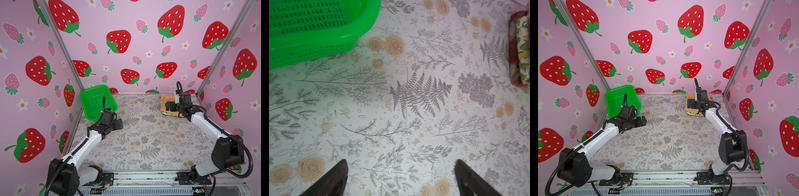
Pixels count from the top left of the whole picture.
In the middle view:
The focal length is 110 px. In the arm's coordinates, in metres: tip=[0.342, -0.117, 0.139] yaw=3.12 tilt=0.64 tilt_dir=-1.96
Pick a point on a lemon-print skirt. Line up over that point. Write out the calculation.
Lemon-print skirt: at (523, 55)
Spot straight below the gripper: (383, 138)
Offset right in the image ≈ 0.369 m
Offset up in the image ≈ 0.196 m
Image right, in the arm's axes = (cos(yaw), sin(yaw)) = (cos(3.12), sin(3.12)) = (-1.000, 0.022)
Image up, in the arm's axes = (-sin(yaw), cos(yaw)) = (-0.022, -1.000)
Move = offset right × image right + offset up × image up = 0.369 × (-1.000, 0.022) + 0.196 × (-0.022, -1.000) = (-0.373, -0.188) m
Target = tip + move = (0.342, -0.117) + (-0.373, -0.188) = (-0.031, -0.305) m
Length of the move = √((-0.373)² + (-0.188)²) = 0.418 m
Already lined up (within 0.02 m)? 0.418 ≥ 0.02, so no
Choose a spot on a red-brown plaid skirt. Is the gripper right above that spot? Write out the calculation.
Red-brown plaid skirt: at (512, 50)
Spot straight below the gripper: (383, 138)
Offset right in the image ≈ 0.373 m
Offset up in the image ≈ 0.222 m
Image right, in the arm's axes = (cos(yaw), sin(yaw)) = (cos(3.12), sin(3.12)) = (-1.000, 0.022)
Image up, in the arm's axes = (-sin(yaw), cos(yaw)) = (-0.022, -1.000)
Move = offset right × image right + offset up × image up = 0.373 × (-1.000, 0.022) + 0.222 × (-0.022, -1.000) = (-0.378, -0.214) m
Target = tip + move = (0.342, -0.117) + (-0.378, -0.214) = (-0.036, -0.331) m
Length of the move = √((-0.378)² + (-0.214)²) = 0.434 m
Lined up (within 0.02 m)? 0.434 ≥ 0.02, so no
